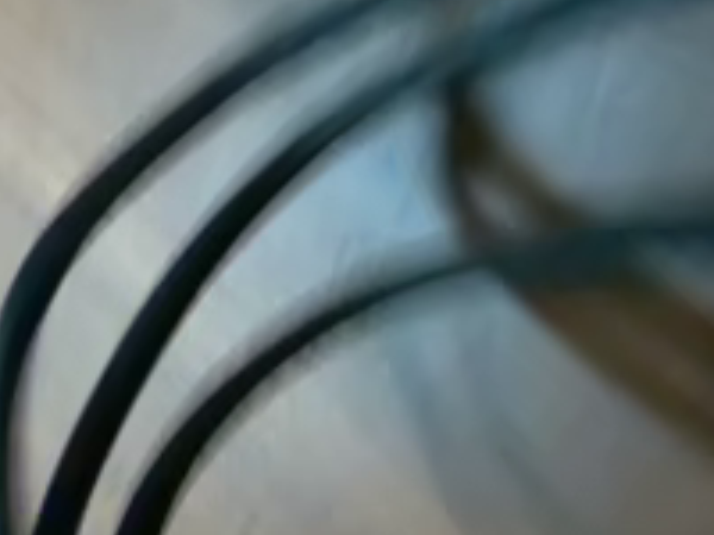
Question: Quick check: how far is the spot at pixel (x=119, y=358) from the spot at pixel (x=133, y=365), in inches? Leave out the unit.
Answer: 0.2

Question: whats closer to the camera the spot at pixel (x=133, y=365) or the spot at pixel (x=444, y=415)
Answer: spot at pixel (x=444, y=415)

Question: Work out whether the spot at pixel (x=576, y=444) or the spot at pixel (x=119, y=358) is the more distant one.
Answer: spot at pixel (x=119, y=358)

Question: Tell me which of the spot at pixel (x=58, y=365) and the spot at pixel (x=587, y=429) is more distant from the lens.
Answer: spot at pixel (x=58, y=365)

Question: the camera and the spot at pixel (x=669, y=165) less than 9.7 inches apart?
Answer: Yes

